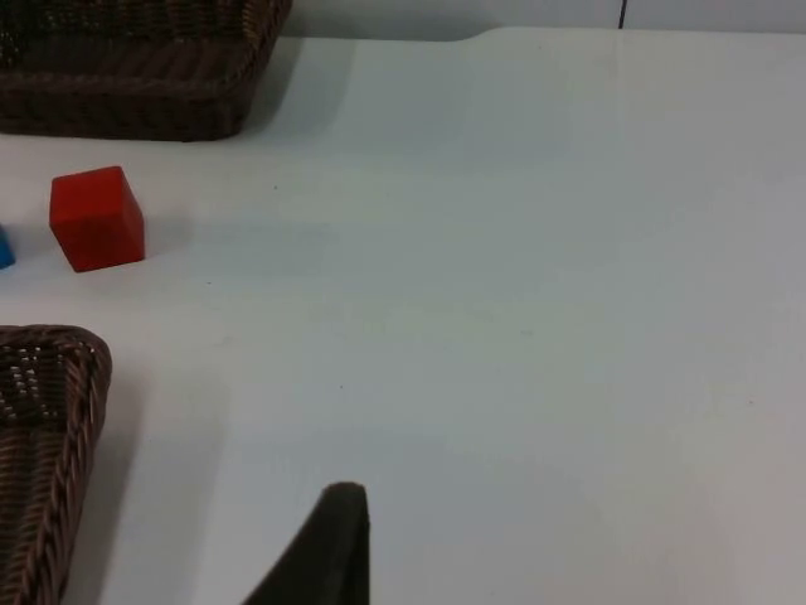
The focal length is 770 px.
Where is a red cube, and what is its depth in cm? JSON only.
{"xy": [96, 217], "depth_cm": 51.6}
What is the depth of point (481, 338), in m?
0.492
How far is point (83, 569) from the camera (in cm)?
40.8
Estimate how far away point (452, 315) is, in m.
0.506
